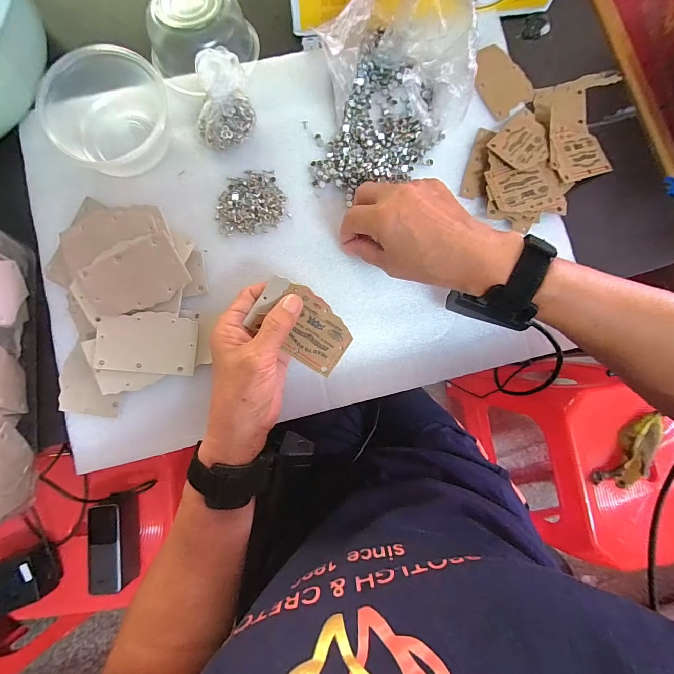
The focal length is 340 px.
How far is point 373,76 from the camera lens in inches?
14.03

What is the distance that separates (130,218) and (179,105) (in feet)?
0.46

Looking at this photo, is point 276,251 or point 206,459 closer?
point 206,459

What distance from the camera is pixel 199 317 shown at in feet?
1.07

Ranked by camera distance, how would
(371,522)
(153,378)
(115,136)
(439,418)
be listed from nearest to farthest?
(371,522) → (153,378) → (115,136) → (439,418)

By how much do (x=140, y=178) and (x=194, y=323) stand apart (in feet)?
0.53

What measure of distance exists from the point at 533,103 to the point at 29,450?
24.33 inches

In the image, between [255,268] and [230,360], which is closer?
[230,360]

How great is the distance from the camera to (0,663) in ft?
2.46

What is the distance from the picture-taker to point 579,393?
0.63m

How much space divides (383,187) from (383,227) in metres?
0.04

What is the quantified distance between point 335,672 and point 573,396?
650 mm

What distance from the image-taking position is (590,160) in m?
0.36

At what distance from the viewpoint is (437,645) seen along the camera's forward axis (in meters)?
0.17

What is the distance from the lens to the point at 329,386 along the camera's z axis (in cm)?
32.8

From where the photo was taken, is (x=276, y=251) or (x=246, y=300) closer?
(x=246, y=300)

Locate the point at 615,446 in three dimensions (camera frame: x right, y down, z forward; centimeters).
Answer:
(49.3, 19.3, 59.9)

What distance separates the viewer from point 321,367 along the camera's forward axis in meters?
0.29

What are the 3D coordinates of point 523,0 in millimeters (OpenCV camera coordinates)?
(202, -365, 367)

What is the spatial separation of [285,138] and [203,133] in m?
0.08

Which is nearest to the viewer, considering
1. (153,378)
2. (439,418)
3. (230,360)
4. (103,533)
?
(230,360)

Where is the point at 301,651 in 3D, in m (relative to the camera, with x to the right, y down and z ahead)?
(-0.018, 0.165, 0.178)

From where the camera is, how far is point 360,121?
34.7 centimetres
